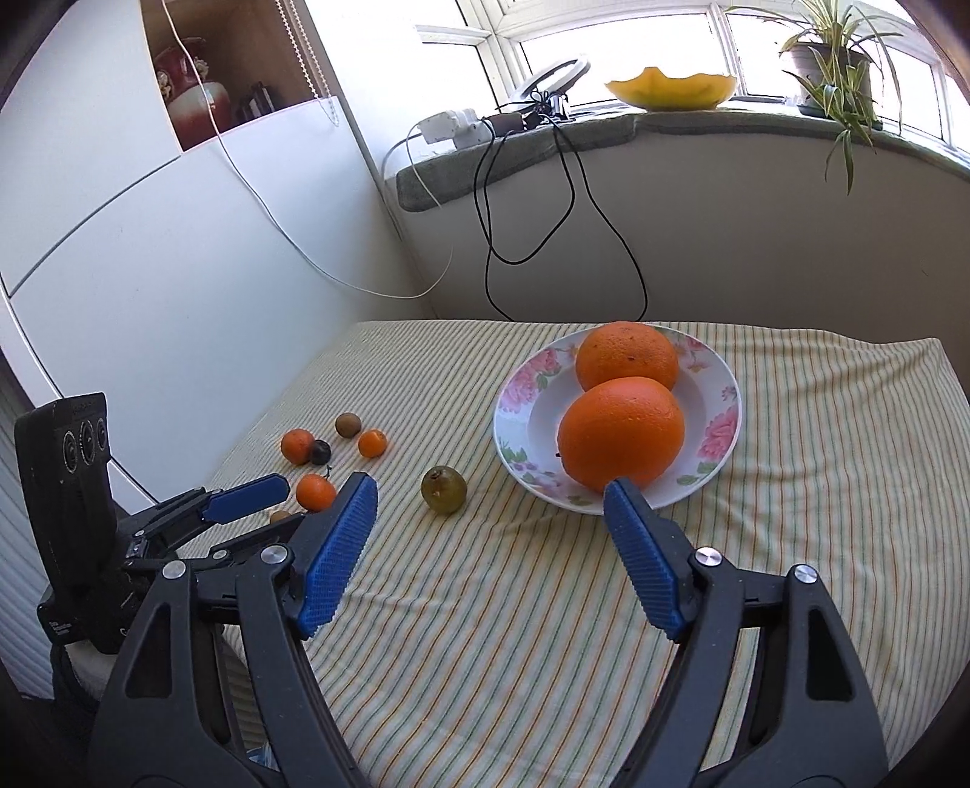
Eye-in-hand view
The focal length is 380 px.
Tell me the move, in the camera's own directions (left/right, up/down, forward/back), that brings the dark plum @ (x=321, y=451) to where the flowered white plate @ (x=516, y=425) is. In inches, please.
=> right by 7.3, up by 1.5, back by 2.8
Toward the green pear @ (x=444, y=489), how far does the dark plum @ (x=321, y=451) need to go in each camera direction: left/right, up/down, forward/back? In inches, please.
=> right by 5.3, down by 0.2, back by 3.7
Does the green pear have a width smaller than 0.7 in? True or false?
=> False.
